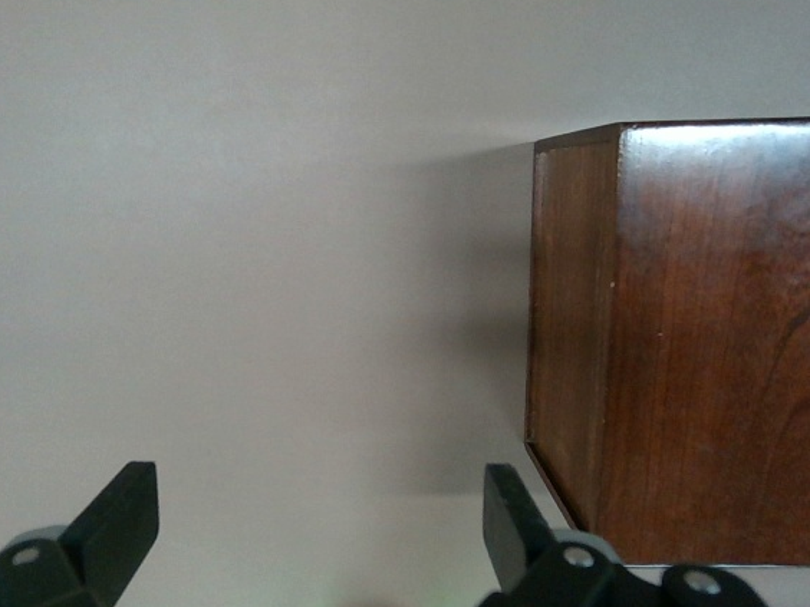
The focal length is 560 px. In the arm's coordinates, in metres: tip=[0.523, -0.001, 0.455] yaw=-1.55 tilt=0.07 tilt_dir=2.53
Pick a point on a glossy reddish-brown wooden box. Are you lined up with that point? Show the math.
Glossy reddish-brown wooden box: at (668, 412)
Where the gripper would land: (362, 280)
Offset right in the image: about 0.233 m
Offset up in the image: about -0.074 m
Image right, in the arm's axes = (cos(yaw), sin(yaw)) = (cos(-1.55), sin(-1.55)) = (0.021, -1.000)
Image up, in the arm's axes = (-sin(yaw), cos(yaw)) = (1.000, 0.021)
Move = offset right * image right + offset up * image up = 0.233 * (0.021, -1.000) + (-0.074) * (1.000, 0.021) = (-0.069, -0.235) m
New position = tip + move = (0.523, -0.001) + (-0.069, -0.235) = (0.454, -0.236) m
Distance to move = sqrt((-0.069)^2 + (-0.235)^2) = 0.245 m
Lined up (within 0.02 m)? 0.245 >= 0.02, so no
